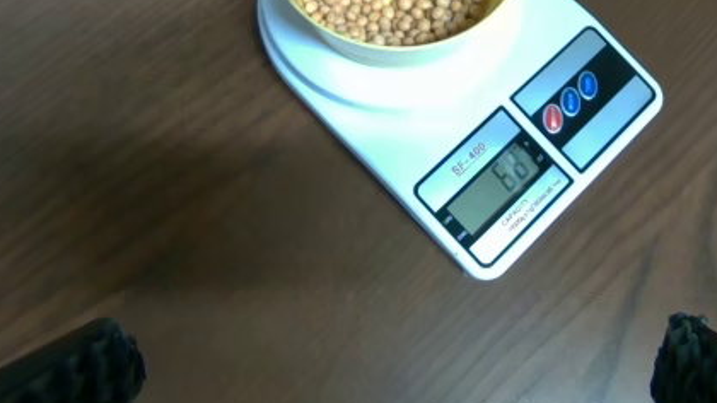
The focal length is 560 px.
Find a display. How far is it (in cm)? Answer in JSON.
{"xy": [506, 178], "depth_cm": 28.6}
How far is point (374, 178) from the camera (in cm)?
30.1
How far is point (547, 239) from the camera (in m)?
0.295
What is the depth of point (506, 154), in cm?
28.9
